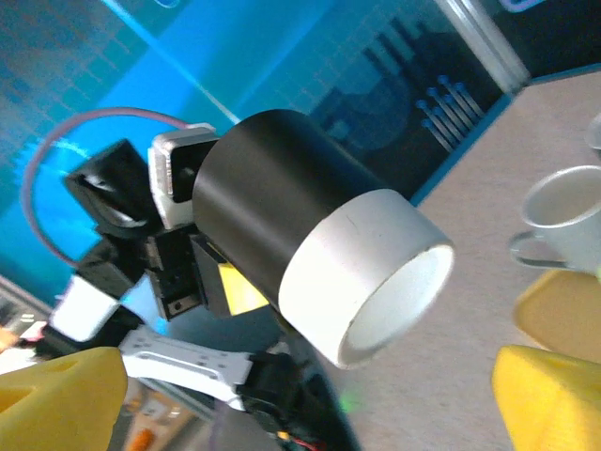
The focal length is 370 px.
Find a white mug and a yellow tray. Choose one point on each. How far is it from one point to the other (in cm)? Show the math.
White mug: at (562, 206), depth ≈ 37.1 cm
Yellow tray: at (558, 310), depth ≈ 39.3 cm
Difference across the image ≈ 11.2 cm
Depth difference = 39.3 - 37.1 = 2.2 cm
Straight-line distance = √(difference across the image² + depth difference²) = √(11.2² + 2.2²) = 11.4 cm
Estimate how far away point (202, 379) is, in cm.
49.4
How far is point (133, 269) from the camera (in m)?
0.35
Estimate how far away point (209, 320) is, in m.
0.81
